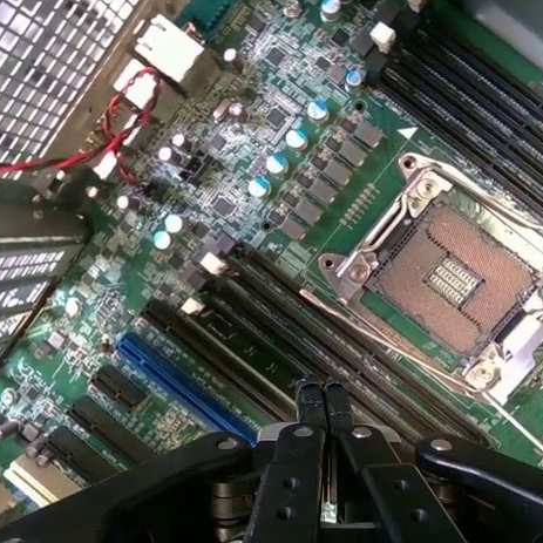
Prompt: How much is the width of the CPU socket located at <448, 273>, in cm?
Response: approx. 6.1 centimetres

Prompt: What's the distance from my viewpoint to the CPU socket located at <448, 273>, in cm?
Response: approx. 20.1 centimetres

